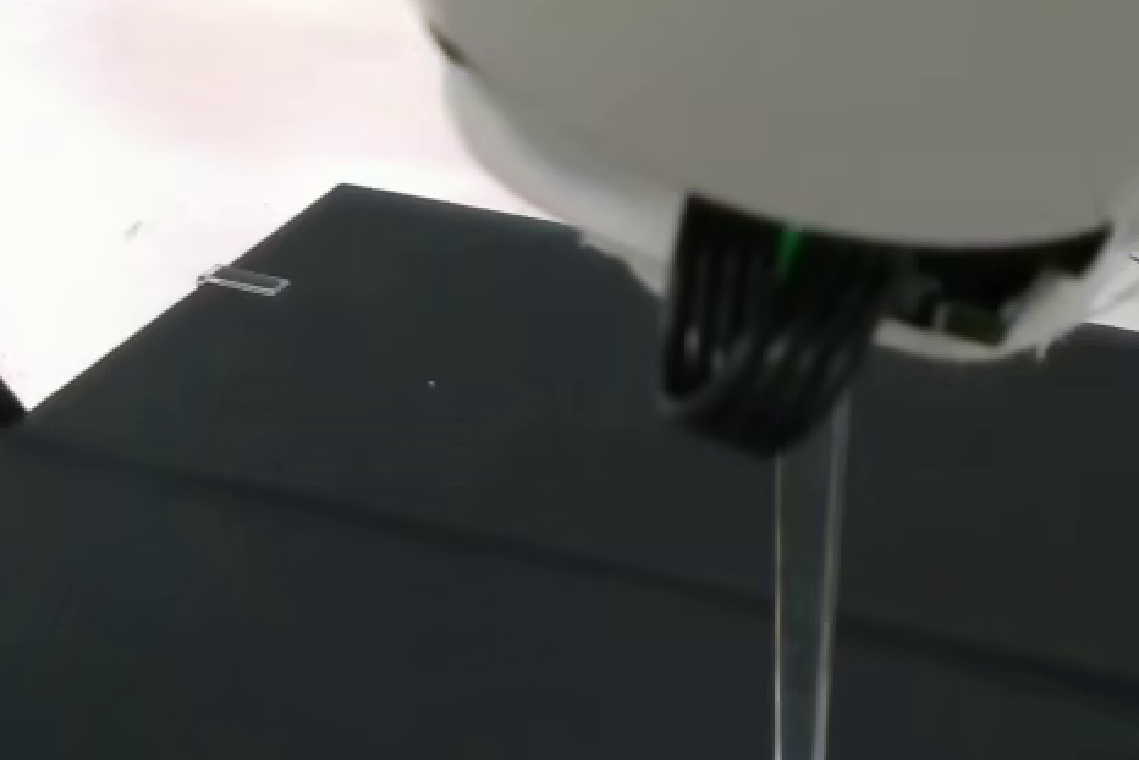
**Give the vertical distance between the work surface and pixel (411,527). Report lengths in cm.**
~0.0 cm

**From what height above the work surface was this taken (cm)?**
~40.0 cm

